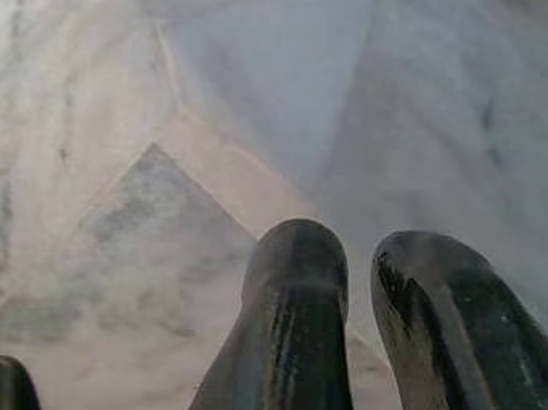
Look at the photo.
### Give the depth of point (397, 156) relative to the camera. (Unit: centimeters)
Approximately 64.4 cm.

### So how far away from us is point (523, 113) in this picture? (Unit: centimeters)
Approximately 63.6 cm.

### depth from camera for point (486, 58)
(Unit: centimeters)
Approximately 64.5 cm.

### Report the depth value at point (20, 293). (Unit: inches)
Approximately 26.7 in.

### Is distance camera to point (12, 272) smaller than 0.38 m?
No.

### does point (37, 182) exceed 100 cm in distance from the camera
No.

